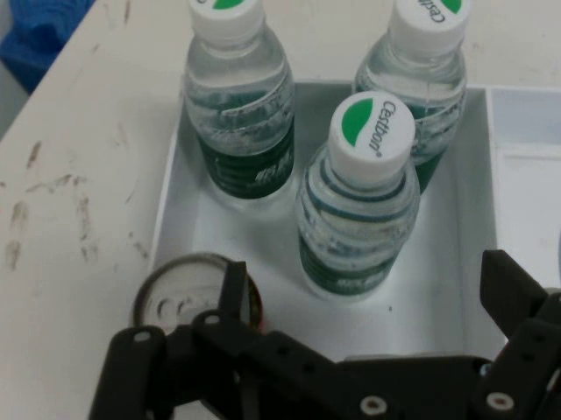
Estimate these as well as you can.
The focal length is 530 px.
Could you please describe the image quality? Slightly soft and grainy, evenly lit
Looking at this photo, what's the depth of the can located at (188, 302)? Reply in plain English. About 24.6 cm.
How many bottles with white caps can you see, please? There are three bottles with white caps.
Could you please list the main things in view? Bottles, a can, a white tray, black gripper
